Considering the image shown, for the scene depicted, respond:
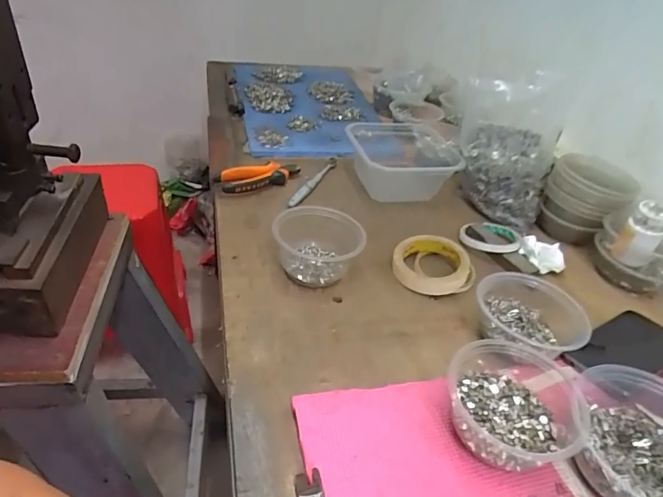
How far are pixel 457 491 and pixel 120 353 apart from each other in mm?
1084

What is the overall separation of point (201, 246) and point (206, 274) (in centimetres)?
12.2

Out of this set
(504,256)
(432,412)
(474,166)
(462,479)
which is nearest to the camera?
(462,479)

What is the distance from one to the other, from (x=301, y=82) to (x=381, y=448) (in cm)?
97.2

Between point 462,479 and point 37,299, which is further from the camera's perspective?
point 37,299

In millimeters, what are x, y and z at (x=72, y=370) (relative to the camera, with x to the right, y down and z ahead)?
(-283, 132, 476)

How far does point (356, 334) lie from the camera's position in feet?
1.68

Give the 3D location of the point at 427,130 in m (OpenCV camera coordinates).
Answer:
(0.194, -0.238, 0.901)

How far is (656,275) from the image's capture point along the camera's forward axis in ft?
2.01

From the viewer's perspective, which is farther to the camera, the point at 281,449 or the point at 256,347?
the point at 256,347

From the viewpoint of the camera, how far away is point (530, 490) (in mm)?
386

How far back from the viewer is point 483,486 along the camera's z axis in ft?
1.26

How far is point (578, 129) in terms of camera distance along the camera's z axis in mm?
842

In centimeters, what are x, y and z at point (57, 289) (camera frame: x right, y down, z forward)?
(-31.8, 4.7, 50.5)

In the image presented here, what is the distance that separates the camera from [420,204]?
0.75 meters

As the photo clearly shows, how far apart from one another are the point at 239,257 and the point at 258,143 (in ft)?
1.00

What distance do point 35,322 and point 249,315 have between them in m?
0.23

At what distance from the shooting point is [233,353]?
0.47 metres

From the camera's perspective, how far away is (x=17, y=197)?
47.9cm

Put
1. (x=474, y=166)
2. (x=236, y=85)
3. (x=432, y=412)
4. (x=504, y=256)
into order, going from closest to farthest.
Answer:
(x=432, y=412)
(x=504, y=256)
(x=474, y=166)
(x=236, y=85)

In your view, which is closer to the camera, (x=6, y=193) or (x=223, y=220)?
(x=6, y=193)

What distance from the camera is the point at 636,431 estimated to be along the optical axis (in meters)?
0.43

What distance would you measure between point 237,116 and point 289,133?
5.79 inches
